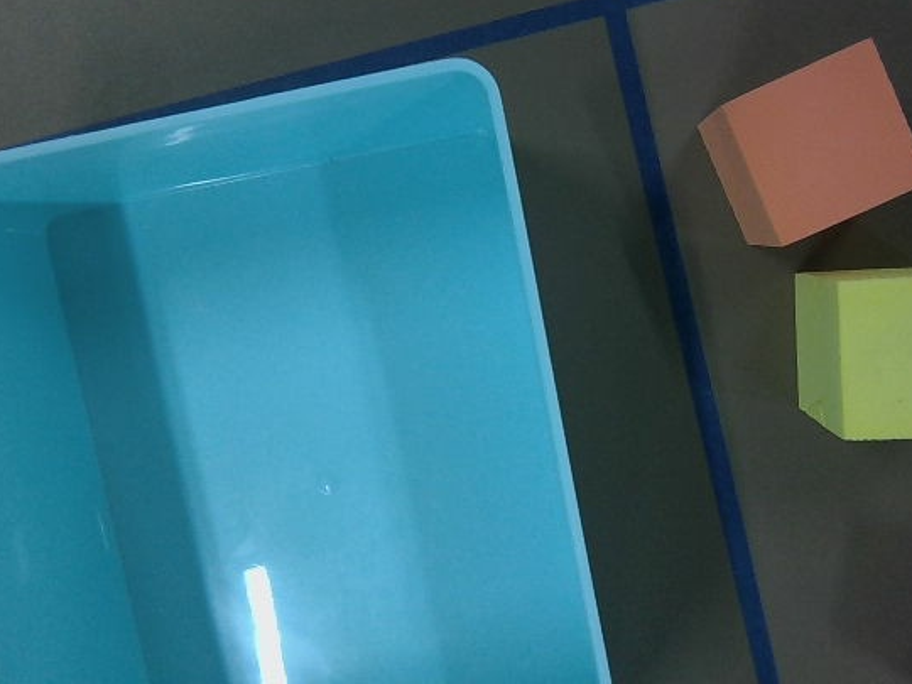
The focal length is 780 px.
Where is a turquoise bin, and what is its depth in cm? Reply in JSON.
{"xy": [281, 456], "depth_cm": 37.4}
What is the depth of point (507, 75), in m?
0.360
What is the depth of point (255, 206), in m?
0.366
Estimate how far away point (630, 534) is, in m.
0.373
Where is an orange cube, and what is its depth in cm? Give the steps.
Pixel: (813, 147)
Opposite edges: (724, 187), (900, 109)
Size in pixels = sqrt((900 - 724)^2 + (187 - 109)^2) = 193 px
Physical size: about 7.5 cm
Distance = focal length * physical size / size in pixels = 780 * 7.5 / 193 = 30.3 cm
